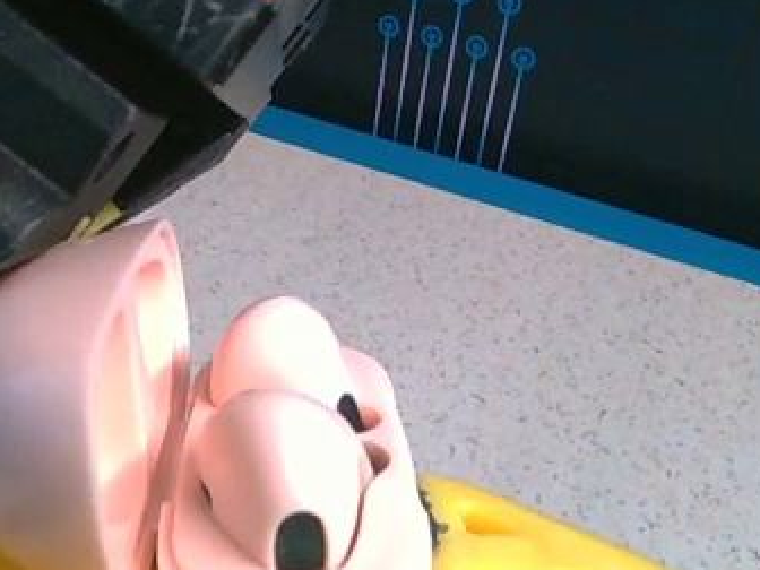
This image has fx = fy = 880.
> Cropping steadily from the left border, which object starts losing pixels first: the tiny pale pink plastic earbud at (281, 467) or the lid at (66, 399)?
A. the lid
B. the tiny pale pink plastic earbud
A. the lid
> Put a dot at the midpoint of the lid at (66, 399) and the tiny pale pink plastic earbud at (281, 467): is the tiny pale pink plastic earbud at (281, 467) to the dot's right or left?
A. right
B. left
A. right
